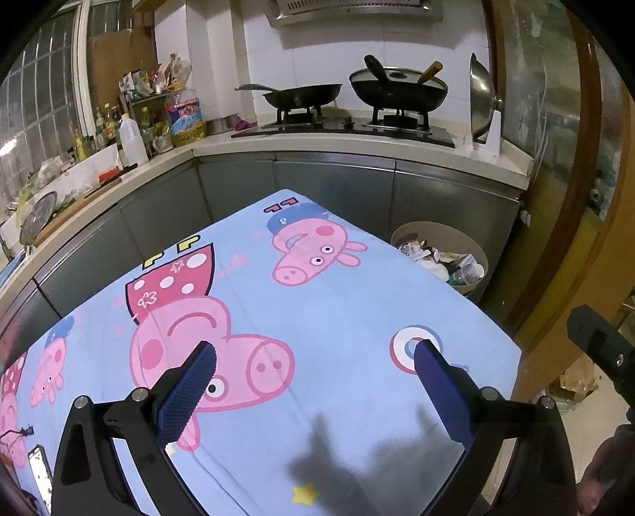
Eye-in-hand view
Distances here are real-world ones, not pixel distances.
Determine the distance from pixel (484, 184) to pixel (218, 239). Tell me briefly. 64.7 cm or so.
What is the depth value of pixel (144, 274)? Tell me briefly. Somewhere near 40.1 cm.
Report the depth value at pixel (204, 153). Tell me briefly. Depth: 78.9 cm.
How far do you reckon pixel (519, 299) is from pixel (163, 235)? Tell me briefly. My estimate is 116.2 cm.
